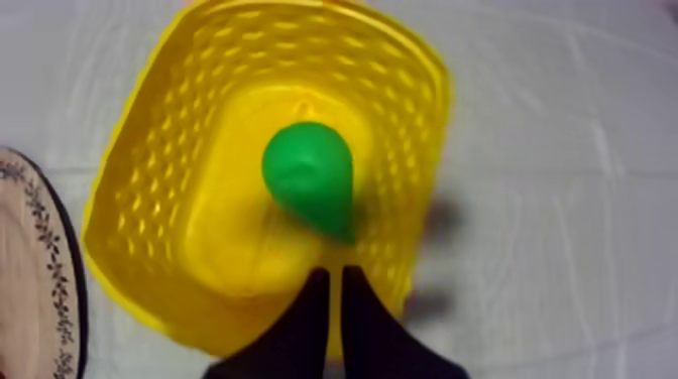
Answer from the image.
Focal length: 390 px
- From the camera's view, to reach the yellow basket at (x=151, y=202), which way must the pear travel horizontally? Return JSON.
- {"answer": "left"}
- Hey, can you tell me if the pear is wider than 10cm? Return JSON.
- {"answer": false}
